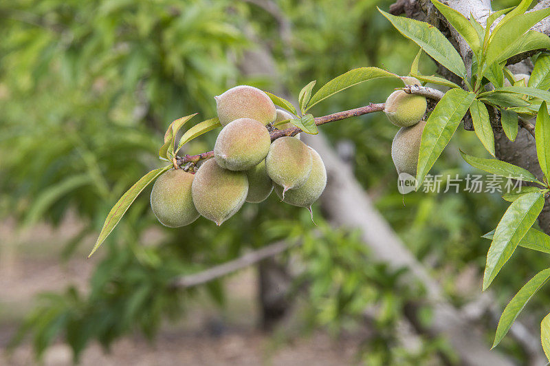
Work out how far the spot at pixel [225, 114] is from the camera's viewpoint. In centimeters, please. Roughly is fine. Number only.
49

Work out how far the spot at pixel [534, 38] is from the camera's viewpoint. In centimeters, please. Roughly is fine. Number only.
45

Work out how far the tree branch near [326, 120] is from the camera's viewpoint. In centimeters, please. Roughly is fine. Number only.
46

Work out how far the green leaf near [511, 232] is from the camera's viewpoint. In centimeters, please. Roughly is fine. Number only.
44

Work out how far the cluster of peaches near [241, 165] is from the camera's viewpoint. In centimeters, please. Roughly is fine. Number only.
46

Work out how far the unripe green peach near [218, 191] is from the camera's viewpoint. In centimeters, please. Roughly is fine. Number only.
47

